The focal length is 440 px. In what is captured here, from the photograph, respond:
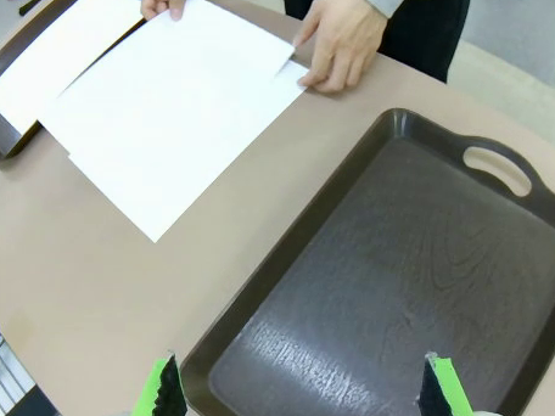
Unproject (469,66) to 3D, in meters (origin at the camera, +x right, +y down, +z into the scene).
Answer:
(0.791, -0.606, 1.654)

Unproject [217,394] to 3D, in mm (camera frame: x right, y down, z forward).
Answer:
(-61, 182, 401)

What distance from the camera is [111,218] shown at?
0.514 metres

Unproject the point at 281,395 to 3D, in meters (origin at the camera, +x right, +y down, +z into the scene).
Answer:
(0.003, 0.178, 0.390)

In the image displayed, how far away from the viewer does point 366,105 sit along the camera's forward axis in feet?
1.716

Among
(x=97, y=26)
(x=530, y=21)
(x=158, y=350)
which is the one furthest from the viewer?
(x=530, y=21)

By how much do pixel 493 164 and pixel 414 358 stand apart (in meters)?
0.233

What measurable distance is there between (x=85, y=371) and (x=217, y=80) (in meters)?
0.404

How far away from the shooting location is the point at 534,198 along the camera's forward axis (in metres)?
0.418

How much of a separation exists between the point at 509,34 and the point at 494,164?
5.496 ft

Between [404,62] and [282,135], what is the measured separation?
37.8 cm

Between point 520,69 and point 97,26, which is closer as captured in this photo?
point 97,26

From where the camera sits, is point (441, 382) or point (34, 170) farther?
point (34, 170)

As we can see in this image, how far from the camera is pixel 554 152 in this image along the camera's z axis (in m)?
0.455

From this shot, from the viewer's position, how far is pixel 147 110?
22.81 inches

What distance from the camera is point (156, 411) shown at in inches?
4.22

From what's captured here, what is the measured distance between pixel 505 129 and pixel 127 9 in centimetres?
63.8

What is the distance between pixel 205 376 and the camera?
0.409m

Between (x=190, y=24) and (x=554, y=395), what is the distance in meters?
0.697

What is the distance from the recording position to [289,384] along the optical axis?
0.394m

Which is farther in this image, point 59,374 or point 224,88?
point 224,88

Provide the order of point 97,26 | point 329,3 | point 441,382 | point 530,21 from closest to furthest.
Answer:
1. point 441,382
2. point 329,3
3. point 97,26
4. point 530,21

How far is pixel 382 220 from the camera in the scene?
1.474 ft
